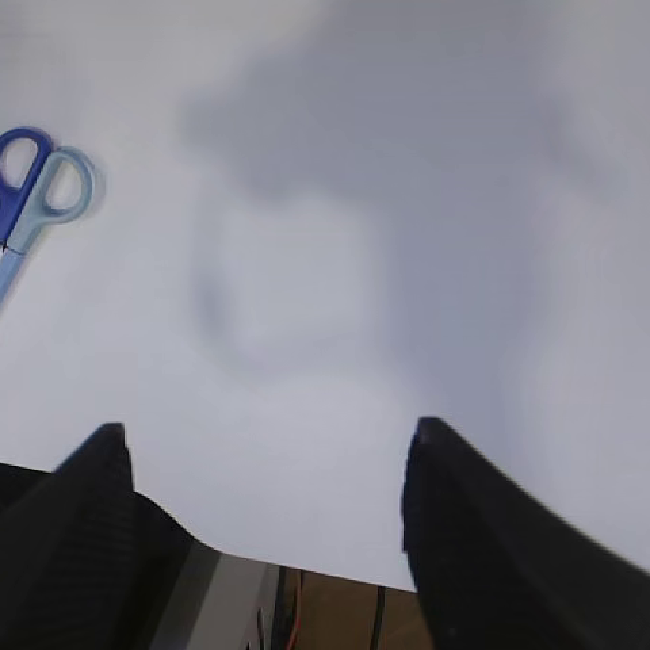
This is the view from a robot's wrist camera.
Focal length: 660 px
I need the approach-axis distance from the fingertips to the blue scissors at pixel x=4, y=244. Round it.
Roughly 20 cm

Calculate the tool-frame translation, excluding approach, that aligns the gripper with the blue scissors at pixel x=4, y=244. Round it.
12 cm to the left, 3 cm down

